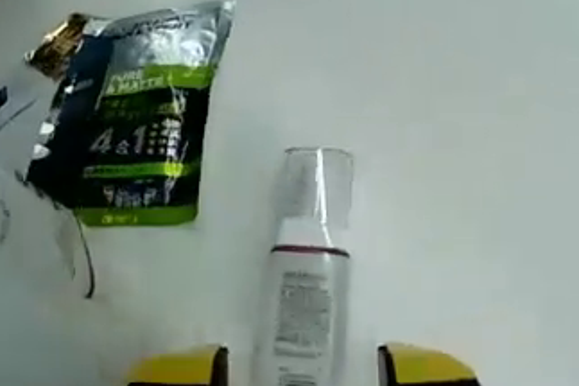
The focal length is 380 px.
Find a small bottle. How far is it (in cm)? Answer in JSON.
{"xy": [300, 343], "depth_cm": 10.7}
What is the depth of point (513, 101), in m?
0.182
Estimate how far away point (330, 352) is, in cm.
10.6
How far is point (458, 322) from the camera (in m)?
0.133
